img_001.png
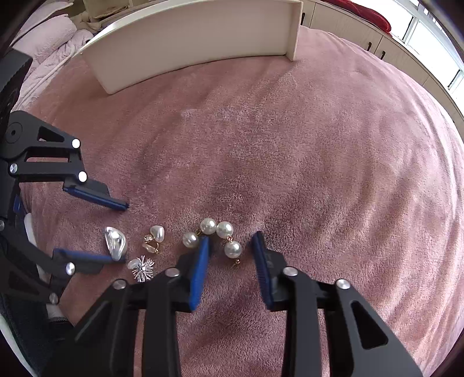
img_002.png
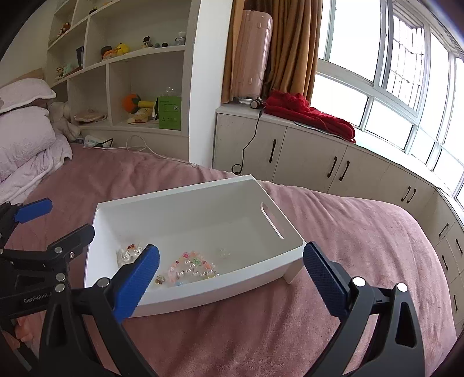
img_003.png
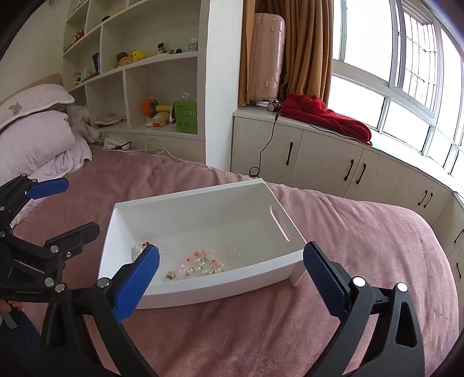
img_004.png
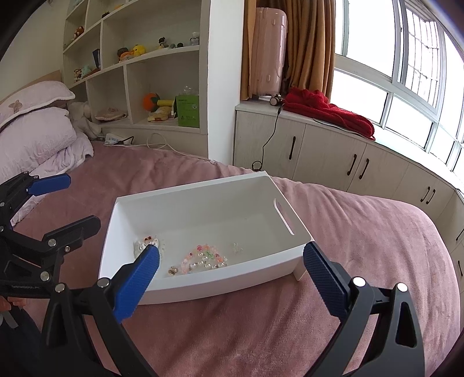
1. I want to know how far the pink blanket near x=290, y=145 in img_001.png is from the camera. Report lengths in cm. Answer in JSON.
{"value_cm": 13.9}
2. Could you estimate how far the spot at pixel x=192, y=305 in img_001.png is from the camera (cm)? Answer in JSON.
{"value_cm": 6.5}
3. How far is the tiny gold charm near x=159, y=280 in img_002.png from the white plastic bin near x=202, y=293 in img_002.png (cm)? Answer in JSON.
{"value_cm": 13.6}
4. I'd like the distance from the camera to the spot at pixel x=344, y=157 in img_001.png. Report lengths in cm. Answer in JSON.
{"value_cm": 13.1}
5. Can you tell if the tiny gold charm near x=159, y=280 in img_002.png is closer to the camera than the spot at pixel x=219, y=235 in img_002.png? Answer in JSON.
{"value": true}
